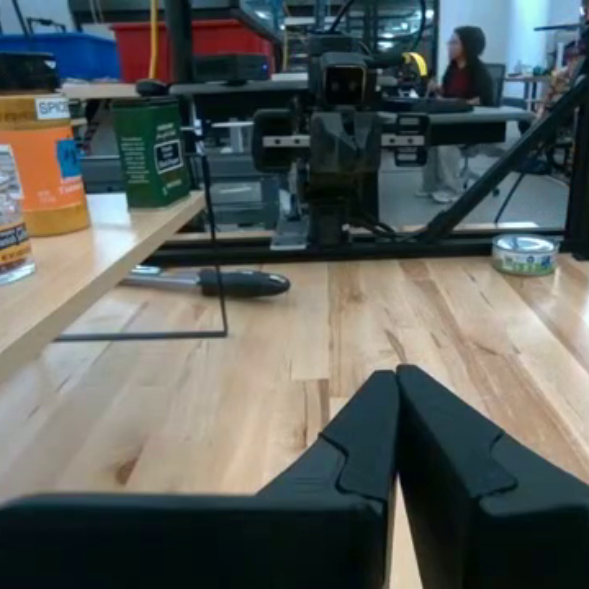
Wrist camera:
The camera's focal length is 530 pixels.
If the frame stays fixed, which way must the picture move to put the lid near [12, 71] in the centre, left or right? Return JSON.
Answer: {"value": "right"}
If one arm comes in from the left edge of the photo and another from the right, which arm is farther from the lid near [12, 71], left or right? Return JSON.
Answer: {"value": "right"}
